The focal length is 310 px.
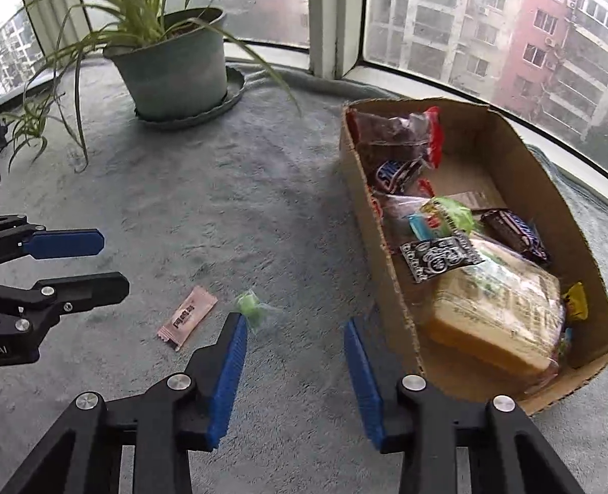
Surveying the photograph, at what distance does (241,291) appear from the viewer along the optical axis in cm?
22.2

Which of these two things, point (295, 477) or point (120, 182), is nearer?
point (295, 477)

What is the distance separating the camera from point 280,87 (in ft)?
1.22

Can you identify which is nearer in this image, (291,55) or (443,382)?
(443,382)

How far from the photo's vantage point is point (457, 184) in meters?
0.27

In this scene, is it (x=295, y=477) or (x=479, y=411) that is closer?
(x=479, y=411)

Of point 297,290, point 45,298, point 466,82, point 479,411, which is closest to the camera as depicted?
point 479,411

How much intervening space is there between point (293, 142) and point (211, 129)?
9.9 cm

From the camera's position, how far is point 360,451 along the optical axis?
16.2 cm

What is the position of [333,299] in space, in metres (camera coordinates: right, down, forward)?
(0.021, 0.037, 0.219)

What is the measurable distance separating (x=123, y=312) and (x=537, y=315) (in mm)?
299

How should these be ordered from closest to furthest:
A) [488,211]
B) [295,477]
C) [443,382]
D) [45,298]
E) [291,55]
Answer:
[45,298]
[295,477]
[443,382]
[488,211]
[291,55]

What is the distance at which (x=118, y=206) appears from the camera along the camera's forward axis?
26.9 centimetres

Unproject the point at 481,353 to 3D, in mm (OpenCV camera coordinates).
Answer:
(114, 68, 168)

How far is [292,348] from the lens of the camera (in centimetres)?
20.0

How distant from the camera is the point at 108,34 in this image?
0.766ft

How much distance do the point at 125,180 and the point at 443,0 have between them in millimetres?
413

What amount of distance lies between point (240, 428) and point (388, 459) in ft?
0.32

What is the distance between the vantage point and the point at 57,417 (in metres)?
0.16

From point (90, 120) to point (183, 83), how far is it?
0.21m

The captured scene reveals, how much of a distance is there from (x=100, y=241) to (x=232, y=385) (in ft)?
0.50

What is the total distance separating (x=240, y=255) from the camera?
238mm

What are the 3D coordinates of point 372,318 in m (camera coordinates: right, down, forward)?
(0.048, 0.050, 0.210)
